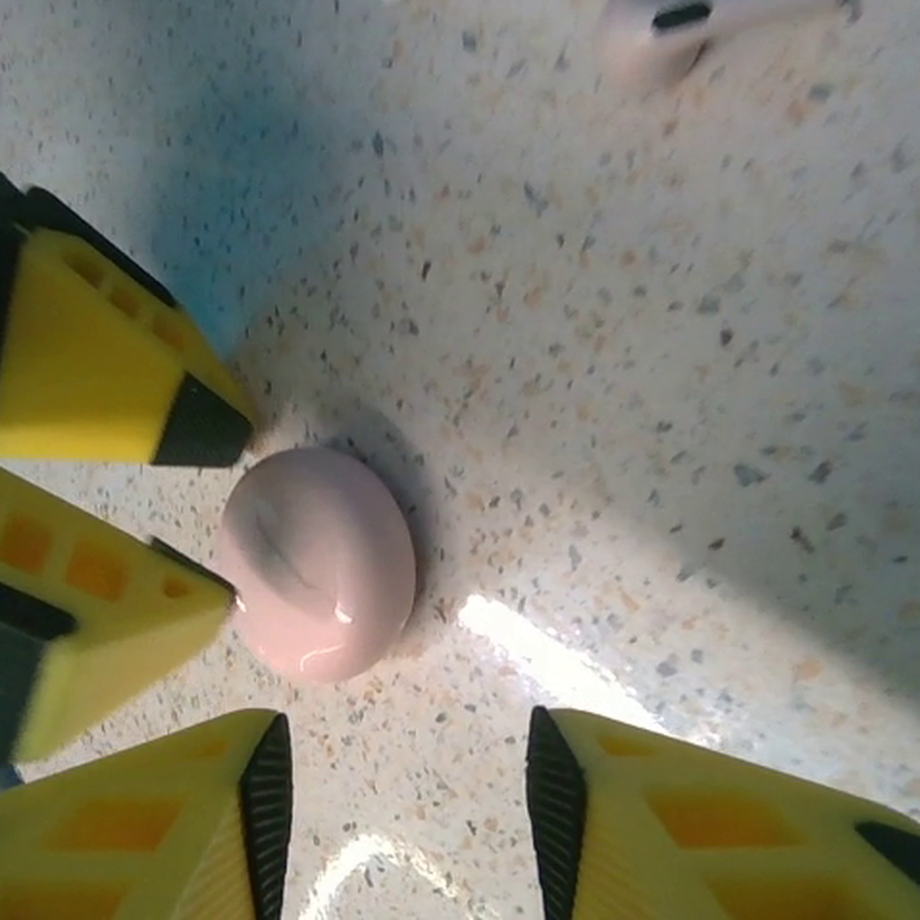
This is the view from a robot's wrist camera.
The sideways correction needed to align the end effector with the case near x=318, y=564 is 1.7 centimeters left.
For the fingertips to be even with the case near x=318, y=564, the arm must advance 5.6 centimeters.
